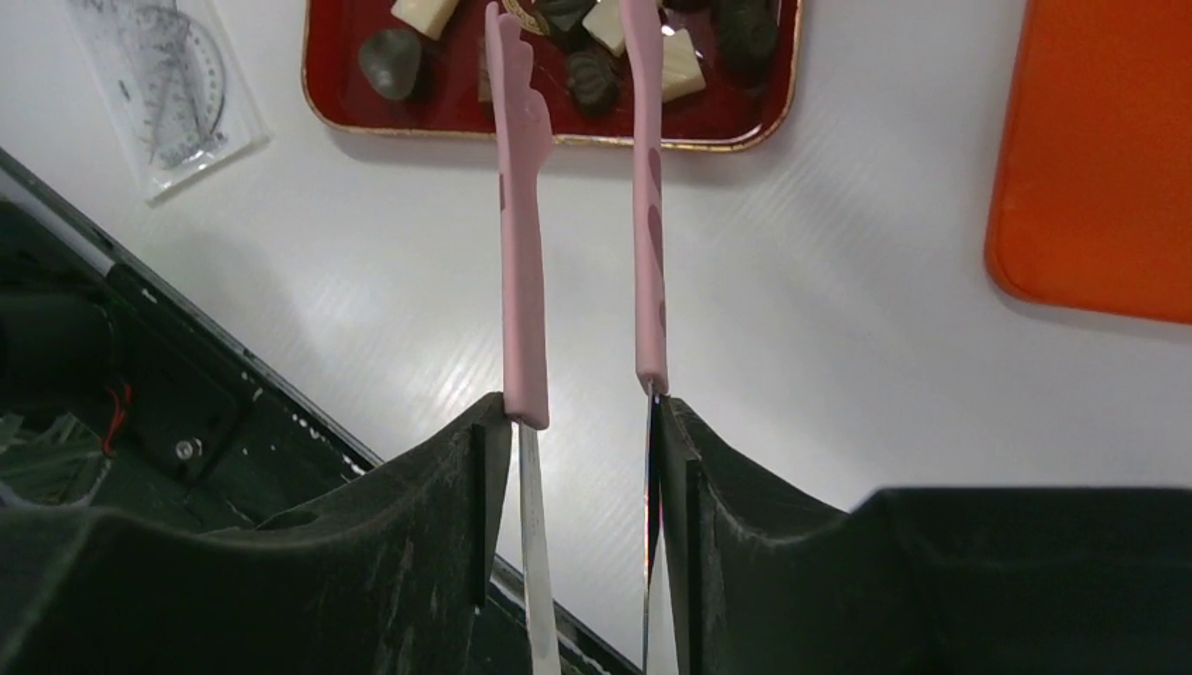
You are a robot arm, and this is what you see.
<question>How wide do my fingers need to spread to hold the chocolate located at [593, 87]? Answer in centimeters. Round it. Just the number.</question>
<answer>2</answer>
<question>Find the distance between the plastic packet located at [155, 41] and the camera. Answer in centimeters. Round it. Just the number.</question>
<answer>33</answer>
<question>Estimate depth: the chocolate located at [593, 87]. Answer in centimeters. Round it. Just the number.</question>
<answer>29</answer>
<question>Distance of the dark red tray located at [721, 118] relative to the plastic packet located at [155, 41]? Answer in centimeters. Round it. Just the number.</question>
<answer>31</answer>
